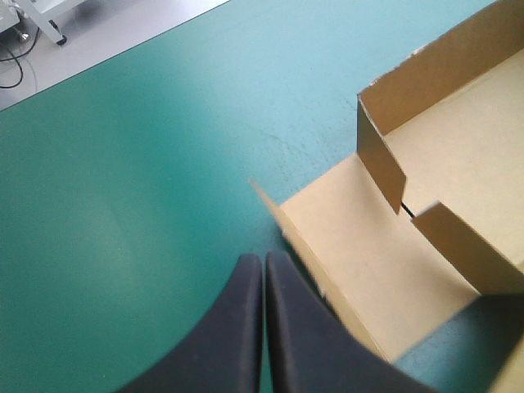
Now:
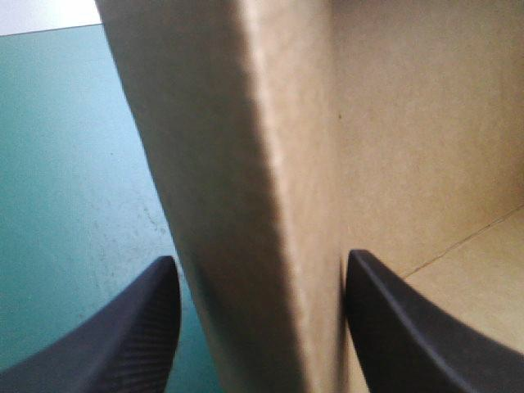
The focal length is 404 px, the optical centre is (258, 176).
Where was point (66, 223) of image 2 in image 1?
[296, 127]
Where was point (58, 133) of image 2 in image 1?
[273, 69]
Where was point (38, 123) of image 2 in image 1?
[257, 65]
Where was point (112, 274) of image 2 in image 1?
[340, 155]
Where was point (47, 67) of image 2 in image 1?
[253, 26]
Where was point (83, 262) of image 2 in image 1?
[316, 150]
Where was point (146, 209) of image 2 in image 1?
[353, 106]
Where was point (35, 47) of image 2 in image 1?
[241, 15]
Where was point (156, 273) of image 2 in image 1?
on the gripper
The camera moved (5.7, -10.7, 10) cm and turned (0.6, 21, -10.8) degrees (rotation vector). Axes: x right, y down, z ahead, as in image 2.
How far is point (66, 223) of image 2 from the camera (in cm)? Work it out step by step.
Match in image 1: (296, 127)
Lens distortion: small
With the camera's turn undone = (296, 127) rotated by (-0.6, -21, 10.8) degrees = (155, 124)
Disparity in y = 124 − 223 = -99 px
Pixels from centre = 124 − 176 = -52 px
Depth = (focal length × move down − pixels from centre × move ahead) / disparity = (404 × (-10.7) − (-52) × 10) / (-99) = (-4322.8 − (-520)) / (-99) = -3802.8 / (-99) = 38.4 cm
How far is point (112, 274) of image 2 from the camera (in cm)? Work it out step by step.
Match in image 1: (340, 155)
Lens distortion: small
With the camera's turn undone = (340, 155) rotated by (-0.6, -21, 10.8) degrees = (193, 161)
Disparity in y = 161 − 274 = -113 px
Pixels from centre = 161 − 176 = -15 px
Depth = (focal length × move down − pixels from centre × move ahead) / disparity = (404 × (-10.7) − (-15) × 10) / (-113) = (-4322.8 − (-150)) / (-113) = -4172.8 / (-113) = 36.9 cm
